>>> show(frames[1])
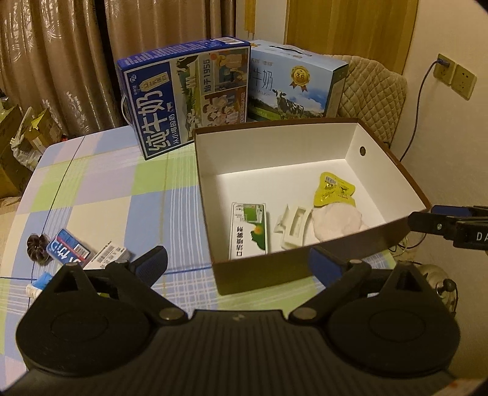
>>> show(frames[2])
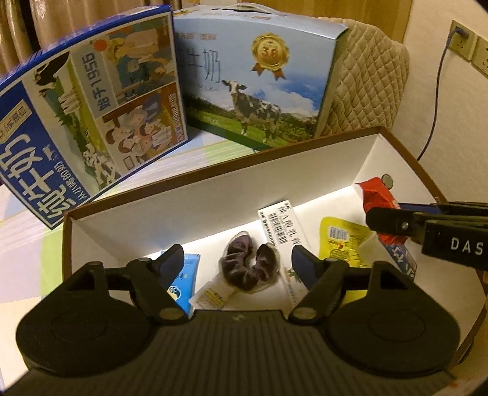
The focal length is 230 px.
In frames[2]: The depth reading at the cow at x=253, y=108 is 29.7 cm.
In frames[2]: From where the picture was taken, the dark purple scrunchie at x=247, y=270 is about 20.8 cm away.
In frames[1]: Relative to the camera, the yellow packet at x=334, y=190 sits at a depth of 40.6 cm.
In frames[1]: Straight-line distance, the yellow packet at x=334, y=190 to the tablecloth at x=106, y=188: 46.3 cm.
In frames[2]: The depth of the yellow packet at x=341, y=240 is 24.9 cm.
